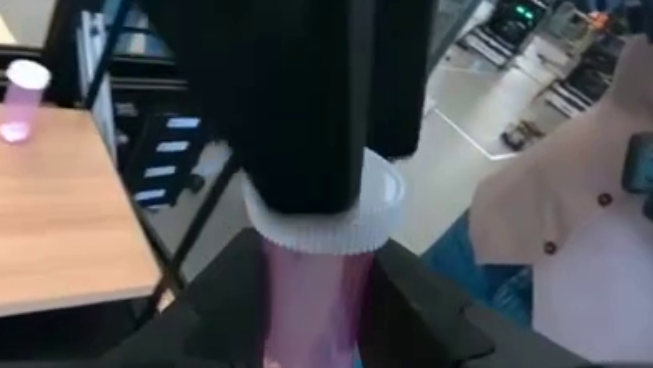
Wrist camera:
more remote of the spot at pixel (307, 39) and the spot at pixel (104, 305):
the spot at pixel (104, 305)
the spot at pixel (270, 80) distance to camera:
63 mm
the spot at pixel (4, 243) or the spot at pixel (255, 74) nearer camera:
the spot at pixel (255, 74)
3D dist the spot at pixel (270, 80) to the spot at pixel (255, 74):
2 mm
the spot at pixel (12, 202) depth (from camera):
348 mm
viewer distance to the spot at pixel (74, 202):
379 mm
